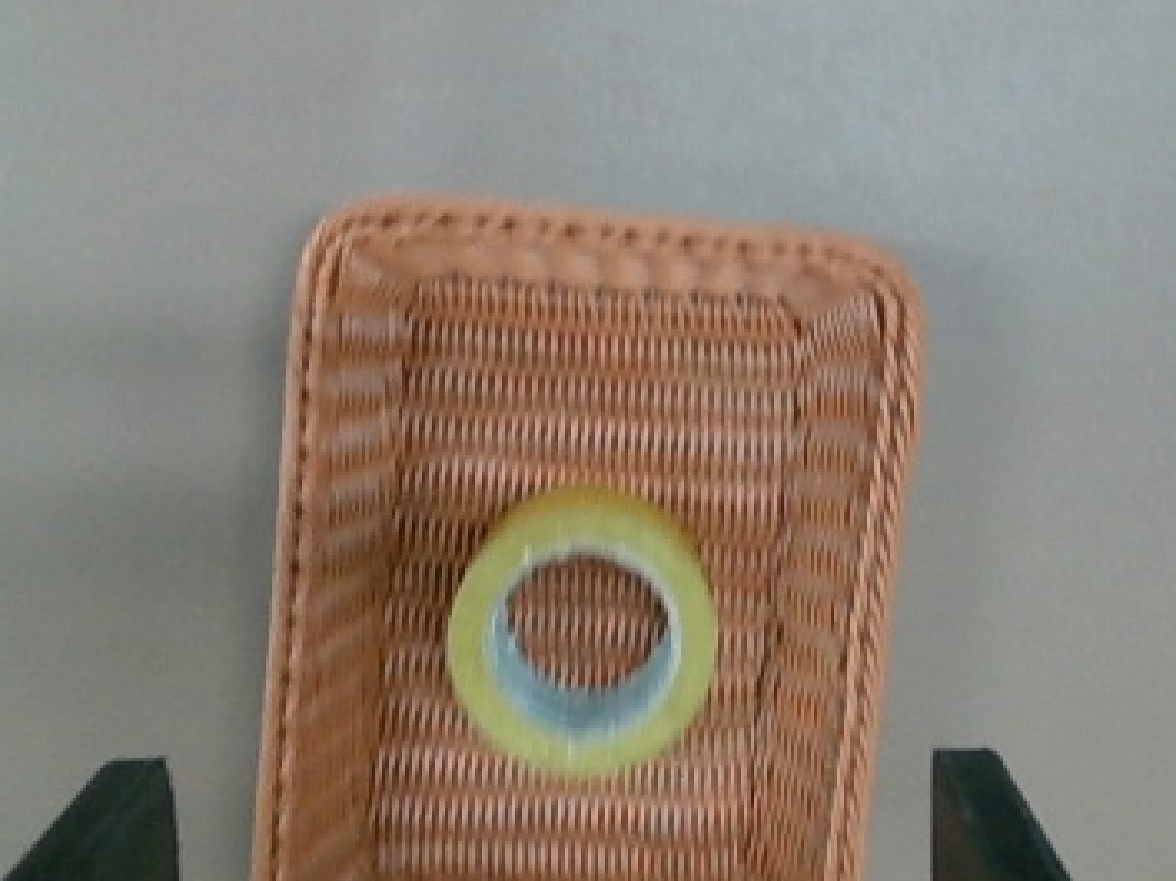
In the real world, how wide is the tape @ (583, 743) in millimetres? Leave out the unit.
109
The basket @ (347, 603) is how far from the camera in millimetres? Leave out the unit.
527
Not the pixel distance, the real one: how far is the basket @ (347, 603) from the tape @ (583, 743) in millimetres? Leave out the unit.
113
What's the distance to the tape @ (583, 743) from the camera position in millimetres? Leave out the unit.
530
